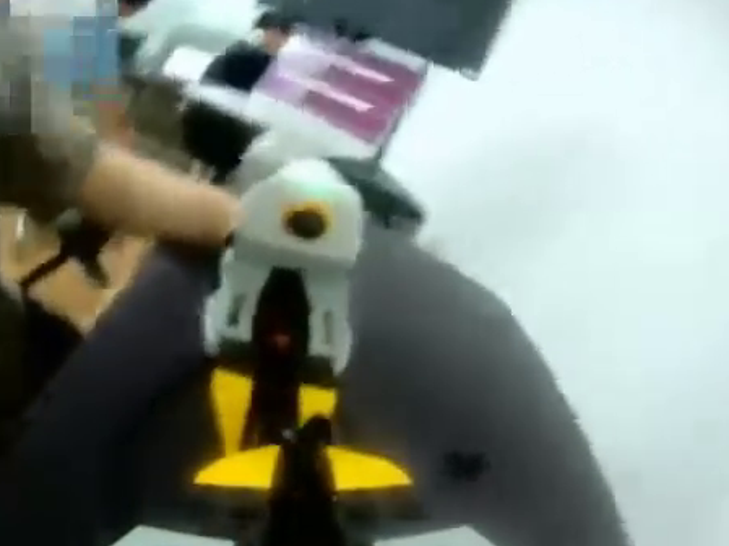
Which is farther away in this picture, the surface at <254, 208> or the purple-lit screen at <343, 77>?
The purple-lit screen at <343, 77>.

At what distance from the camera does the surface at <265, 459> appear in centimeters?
Roughly 9.4 cm.

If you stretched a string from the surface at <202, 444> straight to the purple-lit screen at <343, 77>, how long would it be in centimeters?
Roughly 80.6 cm.

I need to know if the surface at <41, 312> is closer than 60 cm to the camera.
Yes.

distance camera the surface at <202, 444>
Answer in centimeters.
Roughly 14.8 cm.

